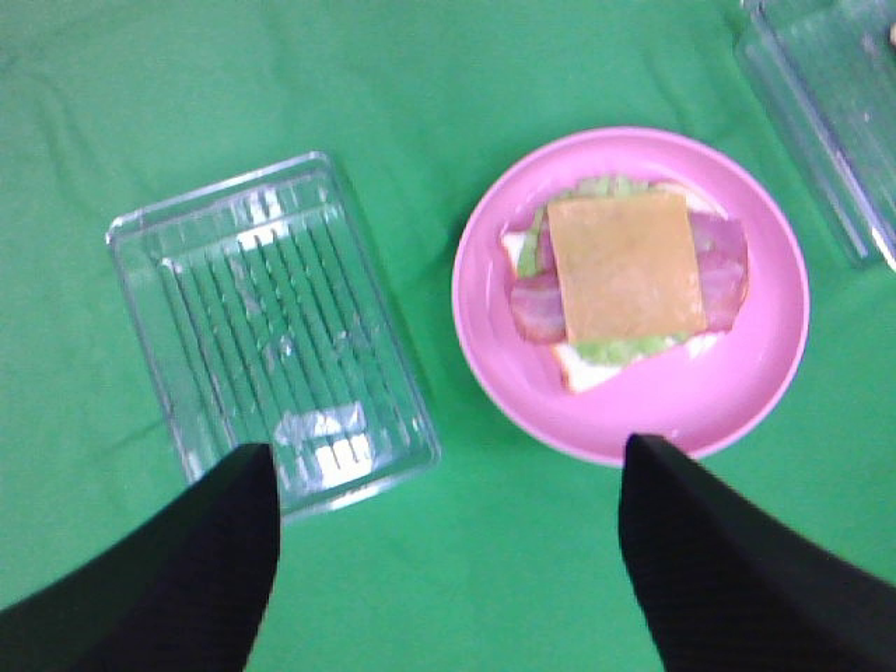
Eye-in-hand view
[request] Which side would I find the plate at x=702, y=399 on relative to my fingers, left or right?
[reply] Right.
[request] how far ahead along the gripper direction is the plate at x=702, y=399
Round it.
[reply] 0.27 metres.
